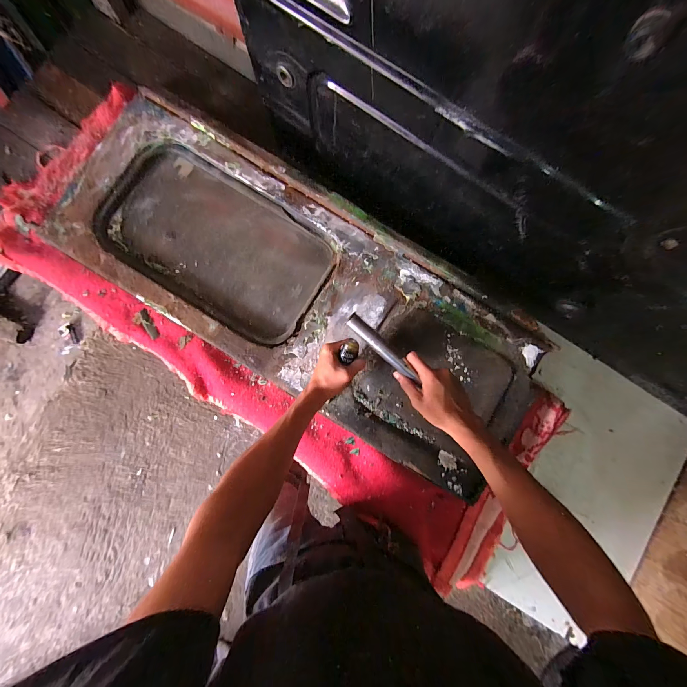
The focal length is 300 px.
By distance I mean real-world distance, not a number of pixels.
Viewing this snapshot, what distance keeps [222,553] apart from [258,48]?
693 millimetres

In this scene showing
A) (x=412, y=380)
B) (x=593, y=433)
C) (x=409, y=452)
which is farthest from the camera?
(x=593, y=433)

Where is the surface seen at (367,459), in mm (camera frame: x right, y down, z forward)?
(49, 241, 634)

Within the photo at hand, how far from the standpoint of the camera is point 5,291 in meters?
1.327

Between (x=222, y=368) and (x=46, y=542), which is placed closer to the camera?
(x=222, y=368)

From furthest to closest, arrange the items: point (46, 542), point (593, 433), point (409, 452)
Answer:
point (46, 542) > point (593, 433) > point (409, 452)

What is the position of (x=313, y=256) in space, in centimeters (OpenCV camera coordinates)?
(-6.1, -18.1, 63.2)

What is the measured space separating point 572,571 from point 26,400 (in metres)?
1.921

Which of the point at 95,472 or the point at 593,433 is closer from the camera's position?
the point at 593,433

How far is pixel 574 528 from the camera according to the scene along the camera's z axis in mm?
355

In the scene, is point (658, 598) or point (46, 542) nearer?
point (658, 598)

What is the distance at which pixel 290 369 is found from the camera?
1.936 feet

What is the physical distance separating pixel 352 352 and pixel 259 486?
0.781 ft

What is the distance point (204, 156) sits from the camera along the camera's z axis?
0.619 meters

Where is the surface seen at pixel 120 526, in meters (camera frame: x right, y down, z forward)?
(-0.887, 0.728, 1.209)

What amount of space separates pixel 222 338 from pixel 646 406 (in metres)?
0.952

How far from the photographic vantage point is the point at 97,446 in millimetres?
1234

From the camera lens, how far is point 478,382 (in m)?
0.610

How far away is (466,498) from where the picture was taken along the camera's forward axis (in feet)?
1.892

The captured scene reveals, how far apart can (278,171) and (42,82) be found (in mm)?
618

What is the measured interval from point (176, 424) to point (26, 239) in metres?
0.839

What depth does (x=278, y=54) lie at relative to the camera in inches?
18.30

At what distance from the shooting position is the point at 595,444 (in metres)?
0.689
